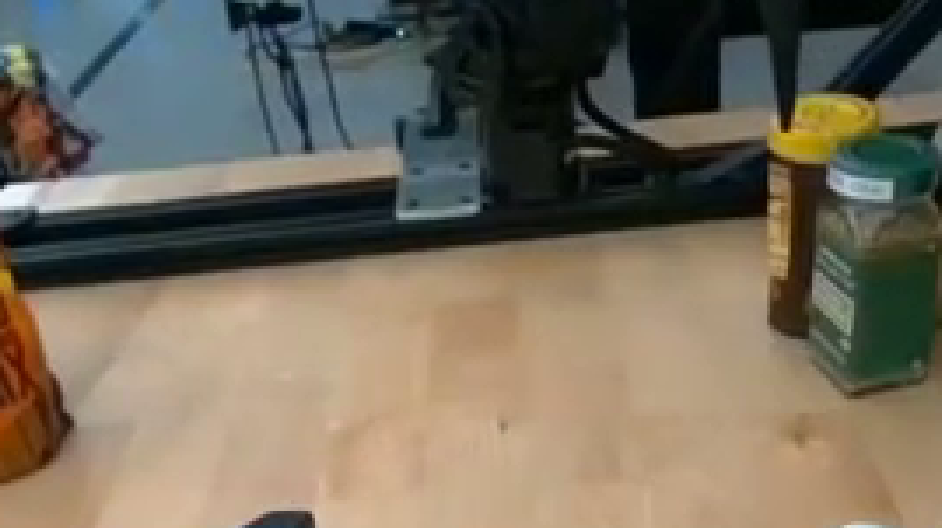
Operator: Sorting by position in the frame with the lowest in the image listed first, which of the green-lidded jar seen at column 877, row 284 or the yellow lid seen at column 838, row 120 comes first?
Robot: The green-lidded jar
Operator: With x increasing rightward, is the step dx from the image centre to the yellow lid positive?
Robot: Yes
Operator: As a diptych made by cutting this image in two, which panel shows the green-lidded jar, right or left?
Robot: Right
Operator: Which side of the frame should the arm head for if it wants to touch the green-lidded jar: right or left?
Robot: Right
